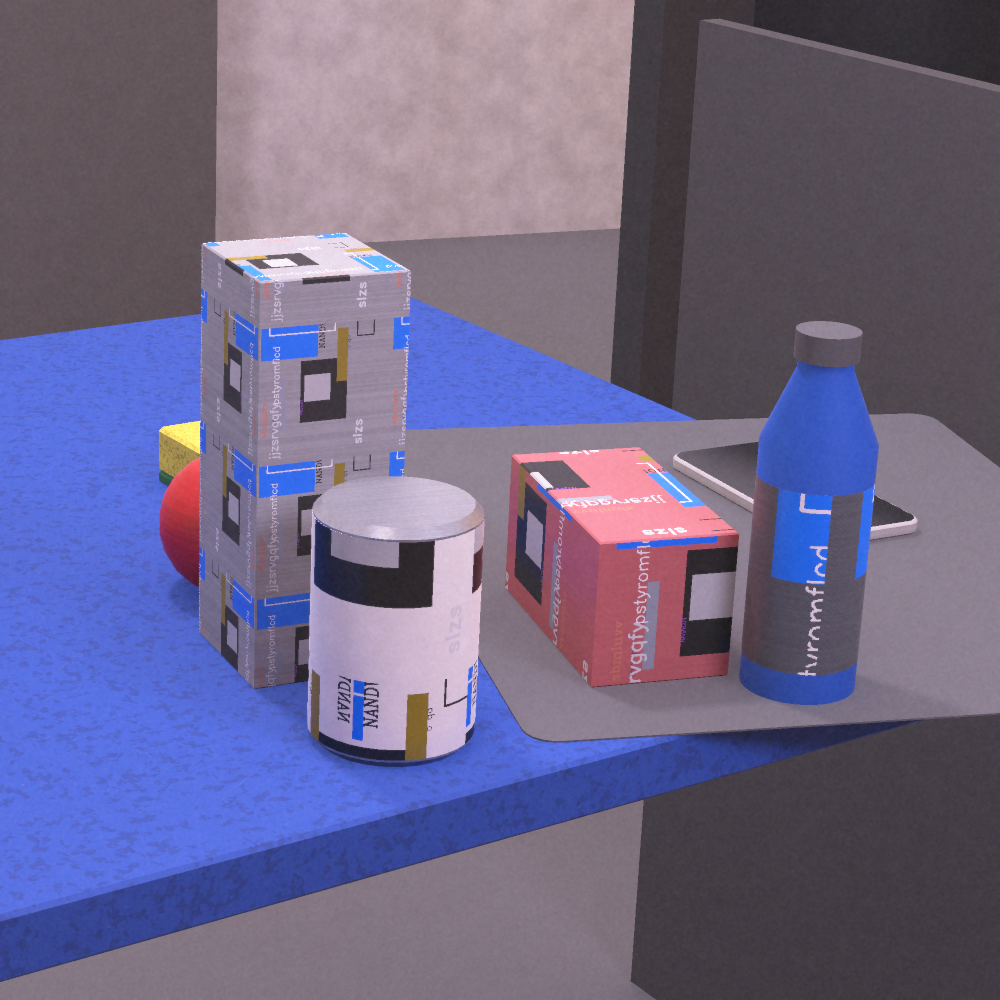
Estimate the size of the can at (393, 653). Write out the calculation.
Physical span ≈ 12.7 cm
Endpoints: (390, 766), (399, 476)
Span in pixels = sqrt((399 - 390)^2 + (766 - 476)^2) = 290 px
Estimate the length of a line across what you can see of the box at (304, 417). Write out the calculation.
Physical span ≈ 20.5 cm
Endpoints: (303, 681), (306, 236)
Span in pixels = sqrt((306 - 303)^2 + (681 - 236)^2) = 445 px
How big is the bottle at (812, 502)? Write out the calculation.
Physical span ≈ 17.7 cm
Endpoints: (795, 703), (829, 322)
Span in pixels = sqrt((829 - 795)^2 + (703 - 322)^2) = 383 px
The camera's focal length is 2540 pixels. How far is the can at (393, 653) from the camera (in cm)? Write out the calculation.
Depth = focal length * physical span / span in pixels = 2540 * 12.7 / 290 = 111.2 cm
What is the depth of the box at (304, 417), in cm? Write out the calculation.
Depth = focal length * physical span / span in pixels = 2540 * 20.5 / 445 = 117.0 cm
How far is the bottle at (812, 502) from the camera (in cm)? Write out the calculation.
Depth = focal length * physical span / span in pixels = 2540 * 17.7 / 383 = 117.4 cm
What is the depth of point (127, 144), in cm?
392.9
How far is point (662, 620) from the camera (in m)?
1.182
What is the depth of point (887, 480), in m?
1.488
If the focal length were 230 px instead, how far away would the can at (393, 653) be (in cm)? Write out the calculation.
Depth = focal length * physical span / span in pixels = 230 * 12.7 / 290 = 10.1 cm
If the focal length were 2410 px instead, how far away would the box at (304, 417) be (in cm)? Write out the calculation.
Depth = focal length * physical span / span in pixels = 2410 * 20.5 / 445 = 111.0 cm
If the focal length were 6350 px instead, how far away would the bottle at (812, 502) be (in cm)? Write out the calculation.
Depth = focal length * physical span / span in pixels = 6350 * 17.7 / 383 = 293.5 cm
